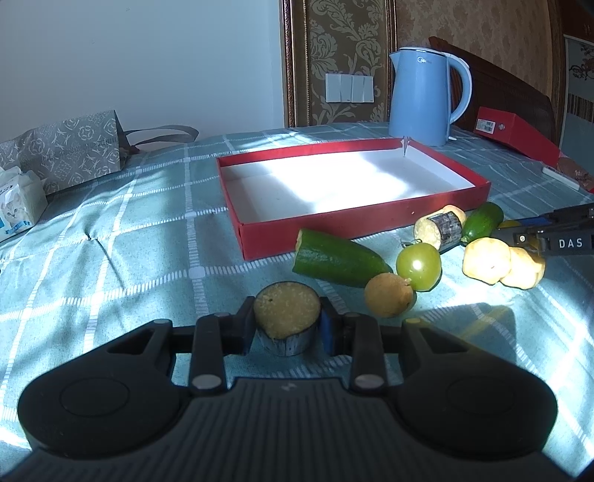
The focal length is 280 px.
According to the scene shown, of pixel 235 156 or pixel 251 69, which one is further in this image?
pixel 251 69

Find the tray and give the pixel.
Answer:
(334, 230)

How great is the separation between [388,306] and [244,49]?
0.745m

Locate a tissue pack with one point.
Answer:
[19, 208]

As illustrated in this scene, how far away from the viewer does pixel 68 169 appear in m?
0.374

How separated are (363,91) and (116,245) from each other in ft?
2.666

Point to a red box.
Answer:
(516,130)

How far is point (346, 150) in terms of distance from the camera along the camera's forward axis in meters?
0.406

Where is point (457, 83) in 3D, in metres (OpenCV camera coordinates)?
(0.660, -0.591, 0.808)

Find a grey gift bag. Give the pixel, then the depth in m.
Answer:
(63, 152), 0.368 m

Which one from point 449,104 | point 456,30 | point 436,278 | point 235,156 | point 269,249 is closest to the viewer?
point 436,278

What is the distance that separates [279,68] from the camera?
0.658 m

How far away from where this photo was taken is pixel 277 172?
1.214 ft

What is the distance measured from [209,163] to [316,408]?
1.448 ft

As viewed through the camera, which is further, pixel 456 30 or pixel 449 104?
pixel 456 30

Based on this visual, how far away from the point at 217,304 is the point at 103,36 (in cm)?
79.4

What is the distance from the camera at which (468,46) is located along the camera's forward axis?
87.2 centimetres

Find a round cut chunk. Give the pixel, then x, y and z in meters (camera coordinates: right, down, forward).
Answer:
(286, 308), at (-0.001, 0.035, 0.129)

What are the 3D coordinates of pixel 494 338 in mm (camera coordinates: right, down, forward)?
(140, 71, 140)

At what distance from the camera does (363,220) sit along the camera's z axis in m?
0.233

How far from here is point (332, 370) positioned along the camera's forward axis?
13.6 cm

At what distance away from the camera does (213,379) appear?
0.061 m
